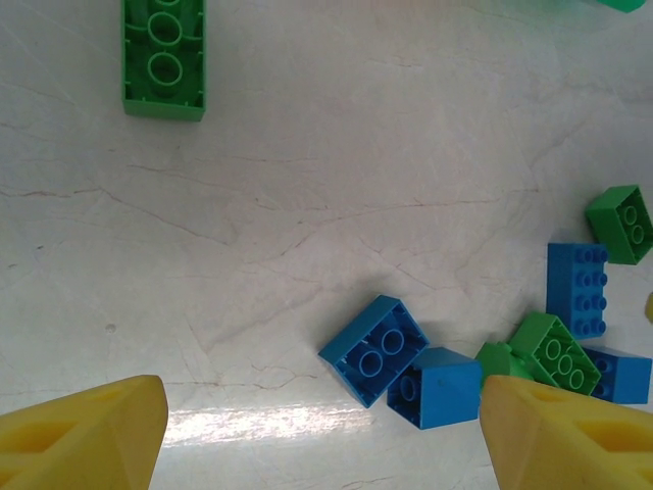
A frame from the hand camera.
<question>If the photo were rotated 90 degrees clockwise, which would be further right: the blue brick near (382, 341) or the small green studded plastic brick near (619, 219)?</question>
<answer>The small green studded plastic brick.</answer>
<question>Taking horizontal pixel position as a number rising toward the right, does the blue brick near (382, 341) score lower than the small green studded plastic brick near (619, 219)?</question>
<answer>Yes.</answer>
<question>If this image had been mistakenly mirrored left-to-right, on which side of the blue brick near (382, 341) would the small green studded plastic brick near (619, 219) appear, right or left?</question>
<answer>Left.</answer>
